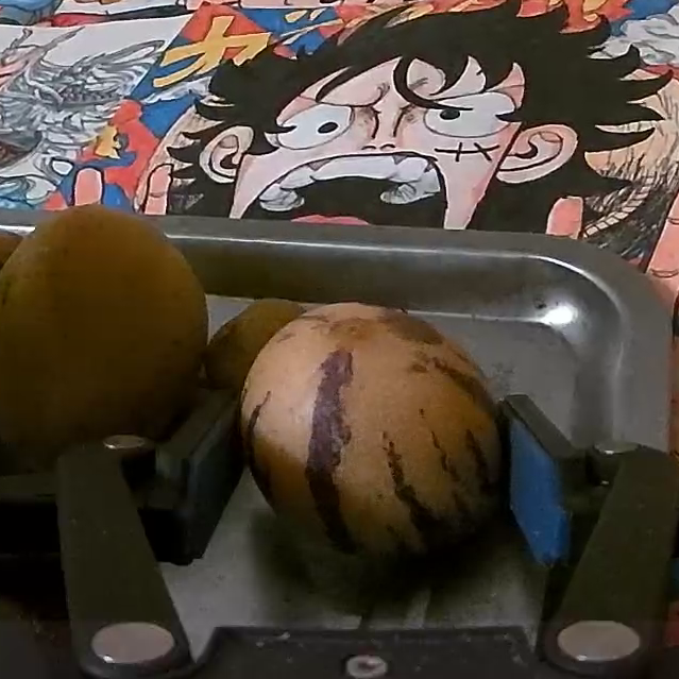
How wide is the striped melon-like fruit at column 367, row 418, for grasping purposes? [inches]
Approximately 1.6in
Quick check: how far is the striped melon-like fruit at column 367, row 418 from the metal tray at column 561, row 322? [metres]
Approximately 0.087m
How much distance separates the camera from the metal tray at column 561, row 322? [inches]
Approximately 7.5in
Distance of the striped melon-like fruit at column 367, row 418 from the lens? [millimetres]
Approximately 118mm
